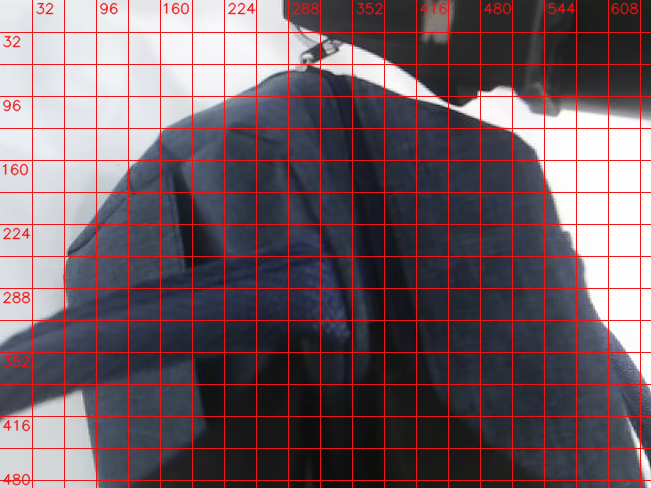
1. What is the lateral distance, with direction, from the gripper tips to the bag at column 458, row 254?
25 mm right
